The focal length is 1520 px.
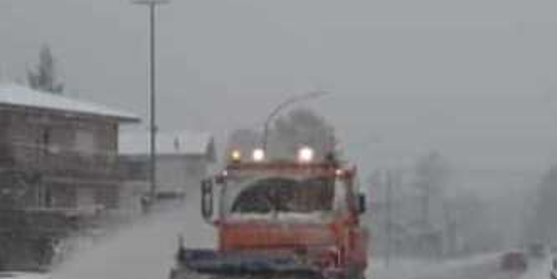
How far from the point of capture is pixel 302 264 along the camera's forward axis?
24066 millimetres

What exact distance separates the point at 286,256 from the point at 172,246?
699cm

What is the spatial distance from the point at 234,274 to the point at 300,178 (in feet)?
8.15

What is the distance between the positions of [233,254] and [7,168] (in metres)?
48.9

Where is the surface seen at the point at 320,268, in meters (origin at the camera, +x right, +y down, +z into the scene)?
(0.67, 2.05, 24.31)

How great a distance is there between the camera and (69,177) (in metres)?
75.5

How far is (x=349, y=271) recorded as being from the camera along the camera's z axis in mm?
25817

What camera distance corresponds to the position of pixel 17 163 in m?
71.9

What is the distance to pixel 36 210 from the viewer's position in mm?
72478

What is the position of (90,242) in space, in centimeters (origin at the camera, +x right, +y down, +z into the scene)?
(-402, 221, 3235)

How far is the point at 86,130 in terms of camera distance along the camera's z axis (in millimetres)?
78404

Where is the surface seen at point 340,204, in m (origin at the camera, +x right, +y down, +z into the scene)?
(1.04, 1.09, 25.74)

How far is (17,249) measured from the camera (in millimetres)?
72339

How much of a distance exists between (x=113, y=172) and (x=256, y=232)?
2127 inches

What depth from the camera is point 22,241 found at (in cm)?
7237

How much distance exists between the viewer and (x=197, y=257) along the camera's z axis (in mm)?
24500
